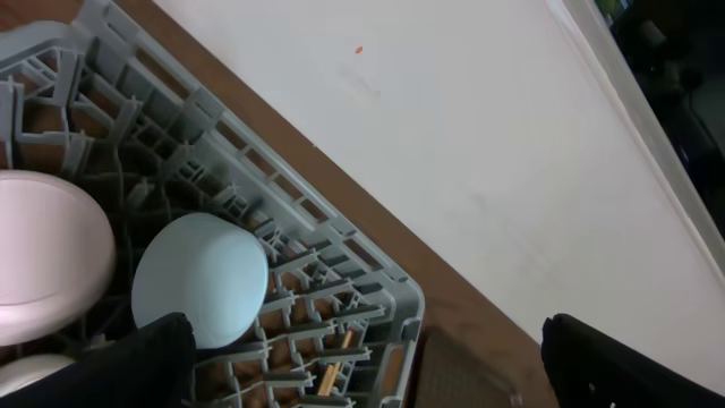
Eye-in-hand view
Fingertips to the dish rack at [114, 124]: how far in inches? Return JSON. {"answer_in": 14.1}
